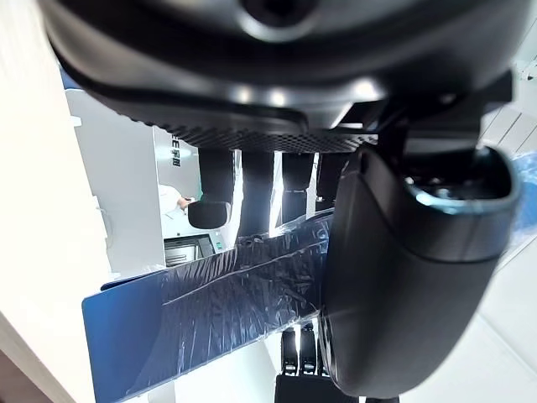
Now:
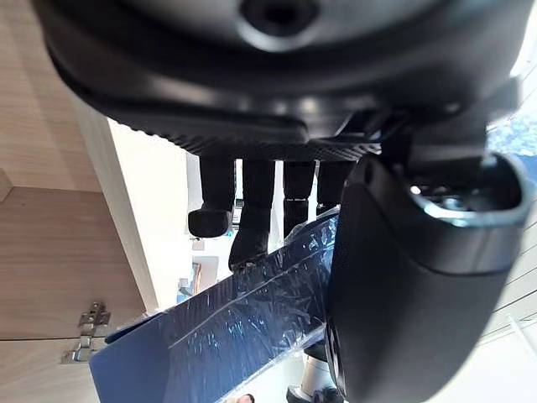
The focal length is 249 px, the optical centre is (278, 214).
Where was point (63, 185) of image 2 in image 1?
out of view
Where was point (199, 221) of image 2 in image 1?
moved
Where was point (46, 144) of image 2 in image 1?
out of view
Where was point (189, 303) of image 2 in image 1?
moved
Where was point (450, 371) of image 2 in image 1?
on the gripper
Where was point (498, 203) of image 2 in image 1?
on the gripper
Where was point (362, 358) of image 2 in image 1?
on the gripper
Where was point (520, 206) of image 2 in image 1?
on the gripper
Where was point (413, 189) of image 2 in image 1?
moved
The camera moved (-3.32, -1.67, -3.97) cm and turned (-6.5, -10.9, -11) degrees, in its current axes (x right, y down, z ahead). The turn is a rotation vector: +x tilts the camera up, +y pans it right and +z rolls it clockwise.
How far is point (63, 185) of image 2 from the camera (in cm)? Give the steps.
Match in image 1: out of view, so can't triangulate
Depth by eye ~ 57.7 cm
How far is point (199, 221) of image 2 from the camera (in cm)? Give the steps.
Match in image 1: it moved, so can't triangulate
Depth by eye ~ 13.2 cm
